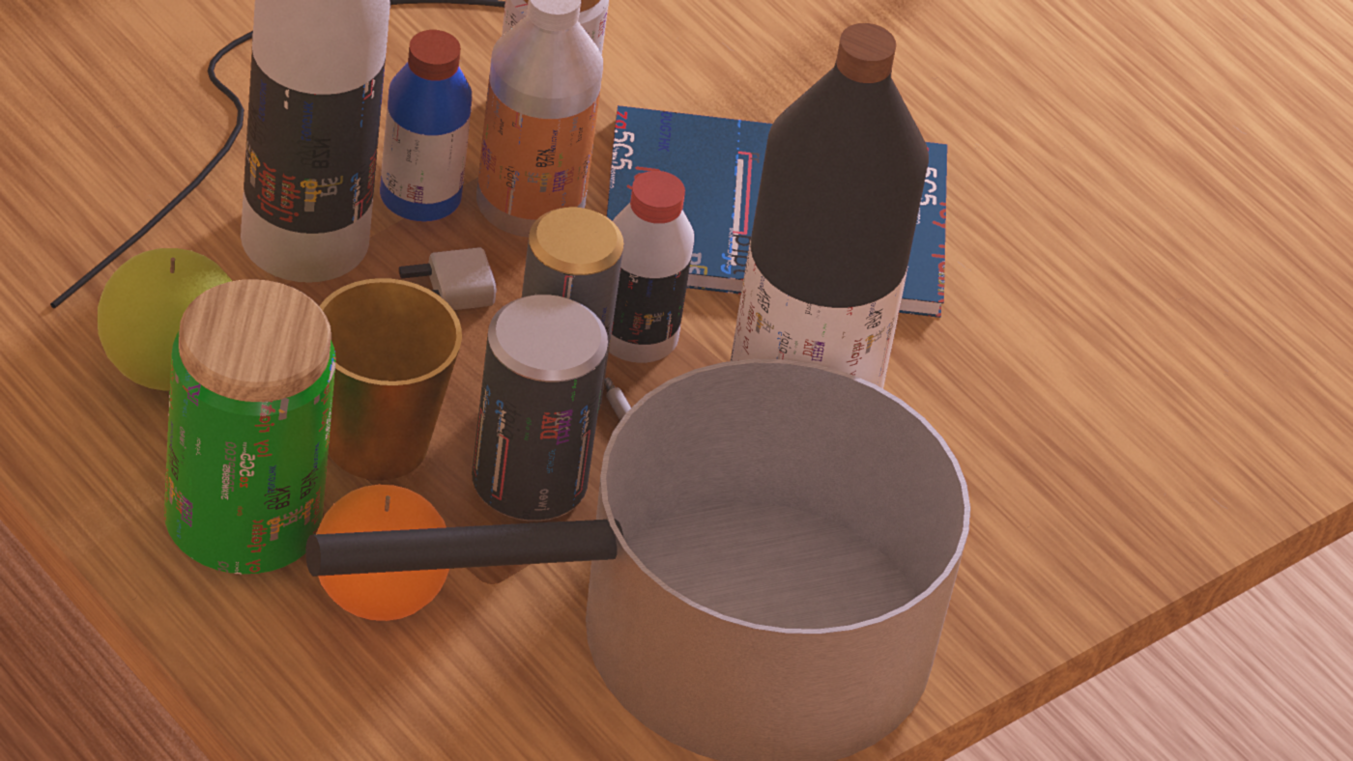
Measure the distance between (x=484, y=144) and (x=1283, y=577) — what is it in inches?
40.33

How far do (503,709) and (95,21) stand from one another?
1.936ft

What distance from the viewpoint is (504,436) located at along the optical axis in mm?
2625

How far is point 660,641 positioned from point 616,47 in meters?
0.555

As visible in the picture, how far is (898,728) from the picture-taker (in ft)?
8.516

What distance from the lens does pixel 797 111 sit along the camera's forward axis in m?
2.550

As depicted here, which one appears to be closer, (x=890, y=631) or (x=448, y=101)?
(x=890, y=631)

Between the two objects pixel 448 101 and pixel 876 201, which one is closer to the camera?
pixel 876 201

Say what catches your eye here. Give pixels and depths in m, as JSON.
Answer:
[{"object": "plug", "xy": [616, 399], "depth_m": 2.733}, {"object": "pot", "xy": [750, 541], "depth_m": 2.674}]

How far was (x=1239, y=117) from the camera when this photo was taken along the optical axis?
297.5 cm

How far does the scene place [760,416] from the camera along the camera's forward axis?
264.6 centimetres

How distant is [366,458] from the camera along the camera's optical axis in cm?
266.4

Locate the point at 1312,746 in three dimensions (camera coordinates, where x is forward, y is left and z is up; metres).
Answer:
(3.491, -0.467, -0.269)

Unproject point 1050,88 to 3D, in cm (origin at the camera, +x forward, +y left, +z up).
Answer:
(297.4, -23.4, 18.3)

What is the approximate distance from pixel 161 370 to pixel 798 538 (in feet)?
1.215

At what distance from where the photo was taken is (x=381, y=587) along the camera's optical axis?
2565 mm

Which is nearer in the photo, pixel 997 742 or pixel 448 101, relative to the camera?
pixel 448 101

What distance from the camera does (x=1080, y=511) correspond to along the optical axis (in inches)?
107.25
